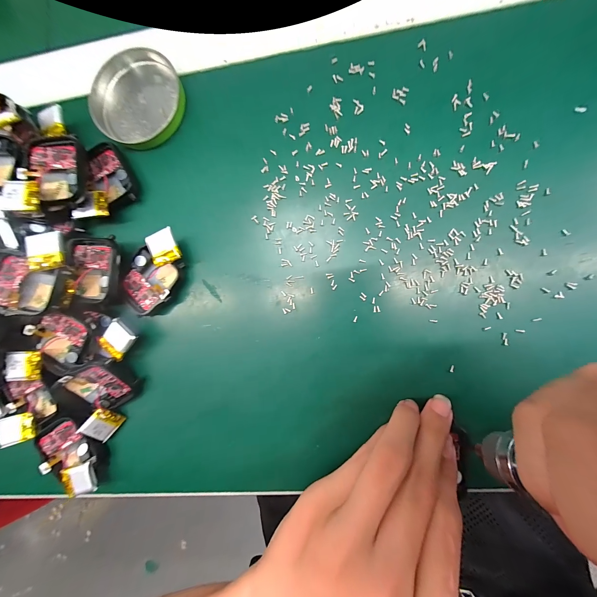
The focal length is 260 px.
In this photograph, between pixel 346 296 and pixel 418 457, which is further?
pixel 346 296

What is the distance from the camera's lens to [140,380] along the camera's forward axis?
0.590 feet

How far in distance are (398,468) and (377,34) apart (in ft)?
0.85

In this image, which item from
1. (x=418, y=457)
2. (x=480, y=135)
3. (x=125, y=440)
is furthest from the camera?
(x=125, y=440)

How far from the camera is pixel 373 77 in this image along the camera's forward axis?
170 mm

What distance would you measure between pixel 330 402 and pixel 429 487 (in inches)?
2.56

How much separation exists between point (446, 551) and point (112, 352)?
0.672 ft

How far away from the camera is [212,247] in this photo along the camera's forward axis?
0.18 metres

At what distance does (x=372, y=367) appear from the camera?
0.16m

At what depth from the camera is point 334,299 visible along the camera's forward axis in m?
0.17

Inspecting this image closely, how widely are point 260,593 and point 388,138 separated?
26.1 cm

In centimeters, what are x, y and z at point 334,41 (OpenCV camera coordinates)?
(2.4, -17.5, 17.5)

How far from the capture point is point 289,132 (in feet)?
0.57

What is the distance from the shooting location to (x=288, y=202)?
0.574 feet

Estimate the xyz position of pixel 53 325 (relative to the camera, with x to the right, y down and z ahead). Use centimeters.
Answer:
(-16.0, 1.7, 16.8)

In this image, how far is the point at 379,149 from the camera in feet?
0.55

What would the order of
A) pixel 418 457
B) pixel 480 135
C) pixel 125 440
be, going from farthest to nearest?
pixel 125 440 → pixel 480 135 → pixel 418 457

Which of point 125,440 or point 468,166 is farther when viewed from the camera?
point 125,440

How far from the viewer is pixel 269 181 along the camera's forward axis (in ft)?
0.58

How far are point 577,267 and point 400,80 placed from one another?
0.524 feet

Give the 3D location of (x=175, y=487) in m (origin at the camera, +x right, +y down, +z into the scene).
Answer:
(-0.086, 0.132, 0.179)

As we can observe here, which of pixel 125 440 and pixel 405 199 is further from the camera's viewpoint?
pixel 125 440

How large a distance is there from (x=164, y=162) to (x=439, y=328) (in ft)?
0.73
